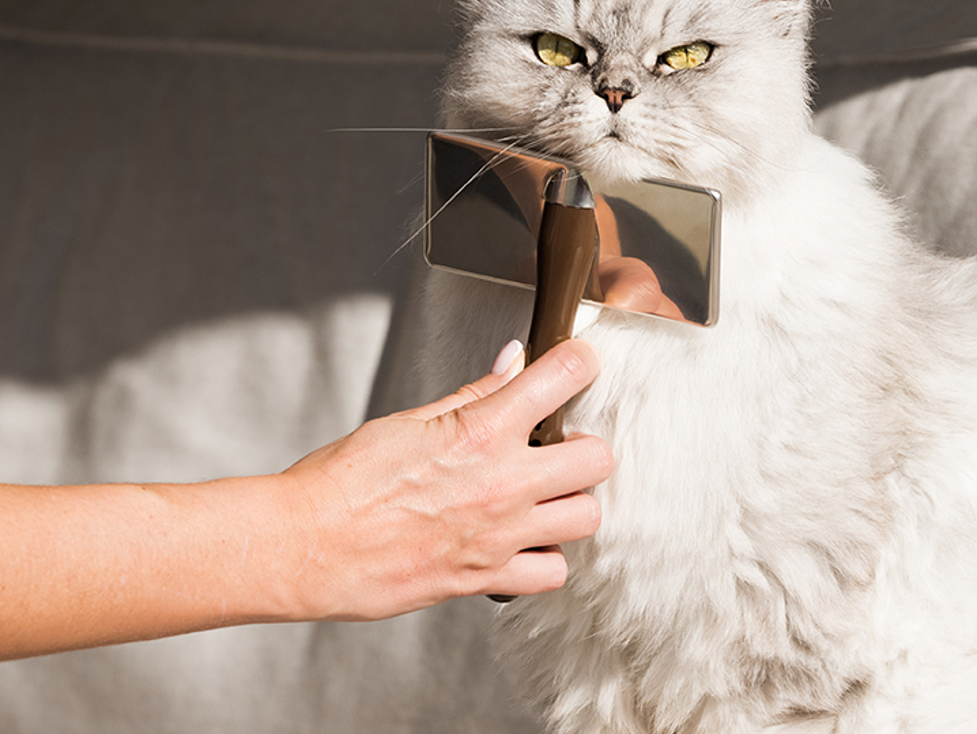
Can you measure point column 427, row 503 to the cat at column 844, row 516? 0.145 metres
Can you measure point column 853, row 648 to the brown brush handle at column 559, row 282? 0.164 metres
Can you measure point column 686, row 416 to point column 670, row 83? 0.116 metres
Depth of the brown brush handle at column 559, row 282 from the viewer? 0.752 metres
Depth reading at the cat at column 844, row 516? 0.786 metres
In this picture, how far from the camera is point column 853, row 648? 0.794 metres
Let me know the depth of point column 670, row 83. 0.790 metres
